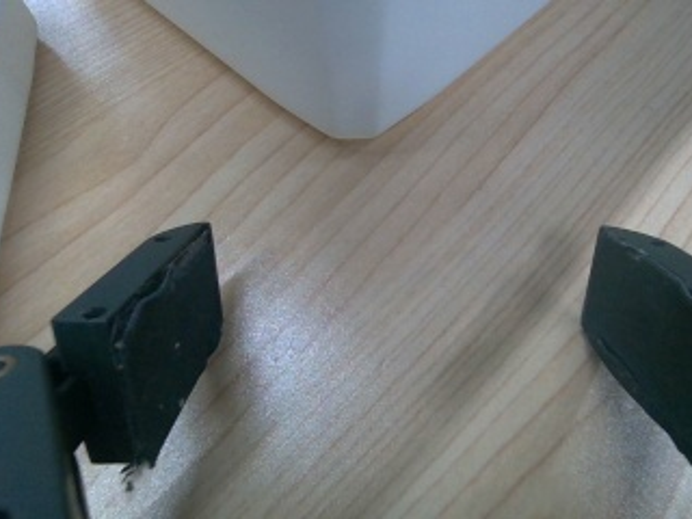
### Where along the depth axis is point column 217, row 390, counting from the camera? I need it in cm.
10.0

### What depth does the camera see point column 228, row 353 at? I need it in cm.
10.4

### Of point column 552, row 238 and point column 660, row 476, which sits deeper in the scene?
point column 552, row 238

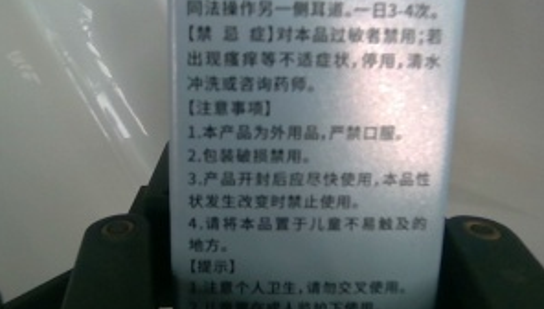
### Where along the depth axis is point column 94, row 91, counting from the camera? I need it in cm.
21.4

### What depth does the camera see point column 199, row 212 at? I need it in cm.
6.6

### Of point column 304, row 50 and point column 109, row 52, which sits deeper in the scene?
point column 109, row 52

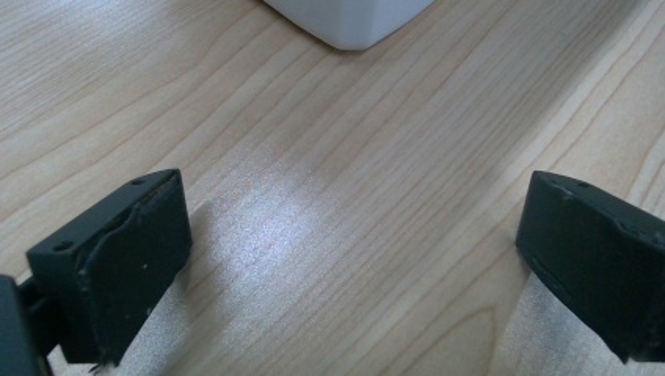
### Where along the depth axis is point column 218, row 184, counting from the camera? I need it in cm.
10.6

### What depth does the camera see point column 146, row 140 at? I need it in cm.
11.2

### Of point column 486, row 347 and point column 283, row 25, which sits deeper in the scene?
point column 283, row 25

